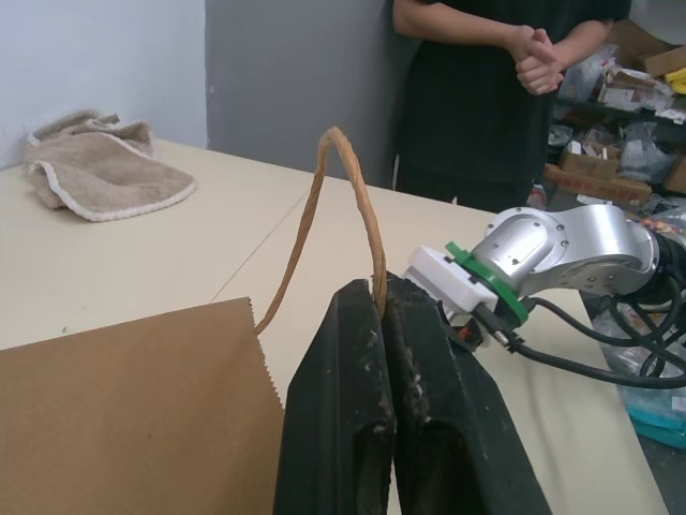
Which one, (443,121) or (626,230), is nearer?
(626,230)

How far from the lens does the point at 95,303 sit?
1.255 ft

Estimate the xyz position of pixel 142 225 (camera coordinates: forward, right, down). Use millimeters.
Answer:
(513, -246, -41)

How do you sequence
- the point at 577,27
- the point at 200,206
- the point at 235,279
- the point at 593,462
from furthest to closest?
1. the point at 577,27
2. the point at 200,206
3. the point at 235,279
4. the point at 593,462

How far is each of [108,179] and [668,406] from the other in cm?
134.1

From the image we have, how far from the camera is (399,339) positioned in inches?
2.66

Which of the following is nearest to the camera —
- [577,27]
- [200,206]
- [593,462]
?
[593,462]

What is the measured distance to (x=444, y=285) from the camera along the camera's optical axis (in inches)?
9.57

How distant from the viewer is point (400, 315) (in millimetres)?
72

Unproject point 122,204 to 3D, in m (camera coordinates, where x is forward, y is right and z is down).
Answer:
(0.529, -0.278, -0.070)

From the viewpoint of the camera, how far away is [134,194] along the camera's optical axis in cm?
54.7

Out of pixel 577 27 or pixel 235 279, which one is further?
pixel 577 27

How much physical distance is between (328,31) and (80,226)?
0.646 meters

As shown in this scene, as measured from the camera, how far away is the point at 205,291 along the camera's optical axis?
0.419 m

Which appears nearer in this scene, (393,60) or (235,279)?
(235,279)

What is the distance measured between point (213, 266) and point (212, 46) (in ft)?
2.184

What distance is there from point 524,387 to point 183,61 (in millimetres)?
863

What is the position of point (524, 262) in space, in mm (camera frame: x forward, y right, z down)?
(286, 123, 2)

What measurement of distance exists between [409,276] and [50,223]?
1.482ft

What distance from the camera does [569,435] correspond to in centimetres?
33.0

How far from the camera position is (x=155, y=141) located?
2.414 feet

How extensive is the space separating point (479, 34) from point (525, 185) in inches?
13.04

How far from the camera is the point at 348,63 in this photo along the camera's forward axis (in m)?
0.903
